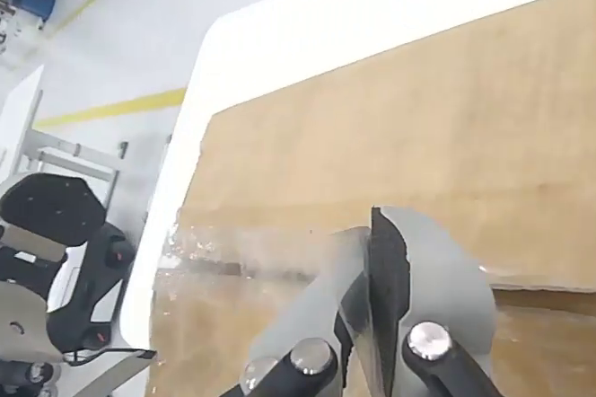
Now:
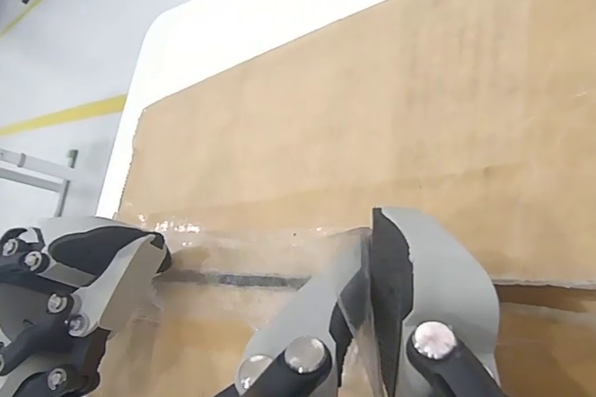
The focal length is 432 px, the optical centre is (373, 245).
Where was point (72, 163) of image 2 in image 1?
[122, 155]
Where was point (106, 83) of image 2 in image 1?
[160, 79]
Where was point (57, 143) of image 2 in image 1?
[110, 134]
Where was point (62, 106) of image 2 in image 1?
[114, 99]
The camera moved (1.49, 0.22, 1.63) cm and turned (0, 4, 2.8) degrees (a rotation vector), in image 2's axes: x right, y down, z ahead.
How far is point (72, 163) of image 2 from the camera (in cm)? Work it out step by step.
Match in image 1: (122, 155)
Lens distortion: small
With the camera's turn undone = (122, 155) rotated by (0, -4, -2.8) degrees = (76, 165)
Shift in x = 76 − 72 = 4 px, too small to triangulate
Depth ≈ 242.8 cm
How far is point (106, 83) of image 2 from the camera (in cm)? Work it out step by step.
Match in image 1: (160, 79)
Lens distortion: small
With the camera's turn undone = (160, 79) rotated by (0, -4, -2.8) degrees = (113, 84)
Shift in x = 113 − 106 = 7 px, too small to triangulate
Depth ≈ 235.1 cm
